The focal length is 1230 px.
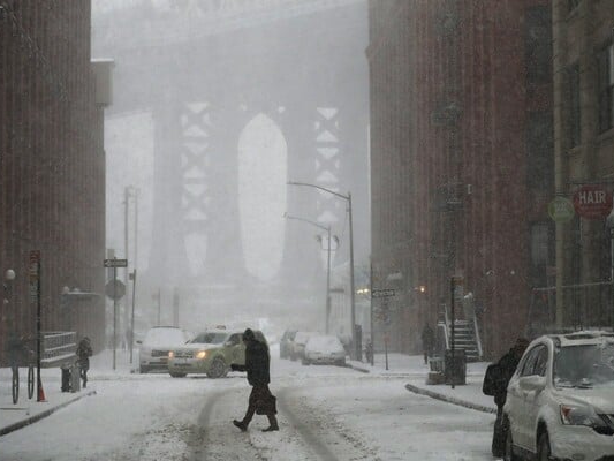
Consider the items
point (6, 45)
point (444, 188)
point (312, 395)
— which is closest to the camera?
point (312, 395)

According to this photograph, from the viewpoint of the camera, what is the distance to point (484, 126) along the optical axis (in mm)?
50581

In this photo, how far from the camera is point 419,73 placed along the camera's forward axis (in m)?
67.6

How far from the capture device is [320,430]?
1946cm

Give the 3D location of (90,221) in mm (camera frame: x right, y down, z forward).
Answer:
(-13513, -539, 76734)

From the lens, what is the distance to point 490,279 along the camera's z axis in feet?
164

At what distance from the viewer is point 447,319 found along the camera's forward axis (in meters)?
53.4

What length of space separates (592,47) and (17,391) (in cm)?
1549

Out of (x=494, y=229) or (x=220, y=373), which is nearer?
(x=220, y=373)

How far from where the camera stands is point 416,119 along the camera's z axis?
227ft

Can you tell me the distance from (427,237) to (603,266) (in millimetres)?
35535

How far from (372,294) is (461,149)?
12546mm

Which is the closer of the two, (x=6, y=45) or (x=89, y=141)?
(x=6, y=45)

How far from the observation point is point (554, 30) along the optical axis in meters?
32.3

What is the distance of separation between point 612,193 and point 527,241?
2206 cm

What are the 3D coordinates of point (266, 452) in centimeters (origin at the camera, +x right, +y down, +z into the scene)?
(-53, 292, 1620)

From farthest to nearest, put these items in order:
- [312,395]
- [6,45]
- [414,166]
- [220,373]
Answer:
[414,166], [6,45], [220,373], [312,395]

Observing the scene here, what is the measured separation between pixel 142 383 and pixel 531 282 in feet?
62.2

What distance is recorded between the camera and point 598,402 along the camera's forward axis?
11.6m

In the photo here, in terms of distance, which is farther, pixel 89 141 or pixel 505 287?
pixel 89 141

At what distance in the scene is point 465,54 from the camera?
172ft

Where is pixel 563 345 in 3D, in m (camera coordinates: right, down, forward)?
(2.69, 1.20, 12.94)

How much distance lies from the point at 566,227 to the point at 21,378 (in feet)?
55.9
